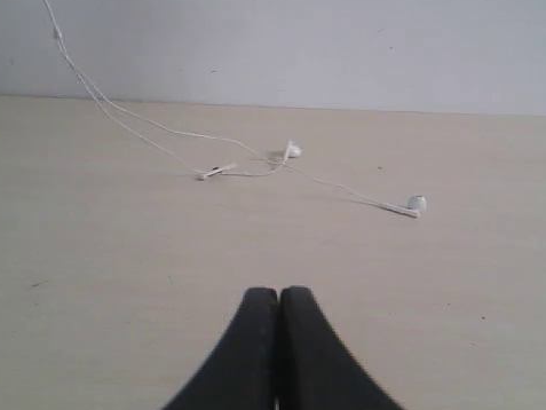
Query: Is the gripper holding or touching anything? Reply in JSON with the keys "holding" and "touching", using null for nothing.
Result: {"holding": null, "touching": null}
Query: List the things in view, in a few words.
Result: Wired earbuds, tabletop, wall, gripper fingers
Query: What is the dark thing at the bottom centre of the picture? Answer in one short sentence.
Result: It is the pair of dark fingers of the gripper.
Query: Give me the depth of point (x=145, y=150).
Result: approximately 59.8 centimeters
